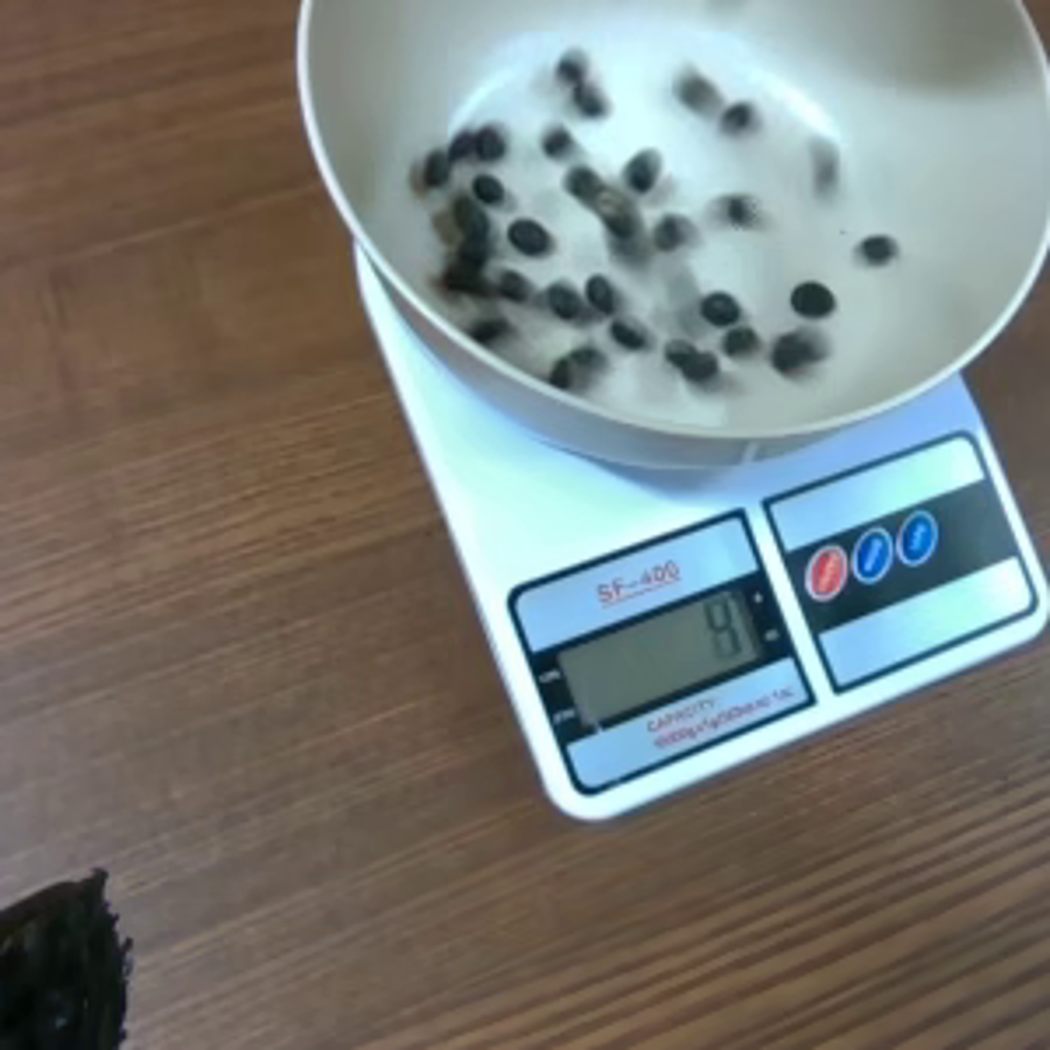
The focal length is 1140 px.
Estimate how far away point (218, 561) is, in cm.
29.6
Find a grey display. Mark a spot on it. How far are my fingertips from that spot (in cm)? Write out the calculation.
Where the fingertips would meet: pixel (664, 954), depth ≈ 9.5 cm
Grey display: pixel (684, 649), depth ≈ 29.4 cm
Ahead = object depth − fingertip depth = 29.4 − 9.5 = 19.9 cm
Right of the fingertips ≈ 0.3 cm
Down from the fingertips ≈ -0.9 cm
Distance = √(ahead² + right² + down²) = √(19.9² + 0.3² + (-0.9)²) = 19.9 cm
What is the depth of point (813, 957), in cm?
29.8
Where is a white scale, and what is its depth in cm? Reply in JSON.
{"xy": [747, 600], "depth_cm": 30.0}
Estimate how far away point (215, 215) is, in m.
0.322
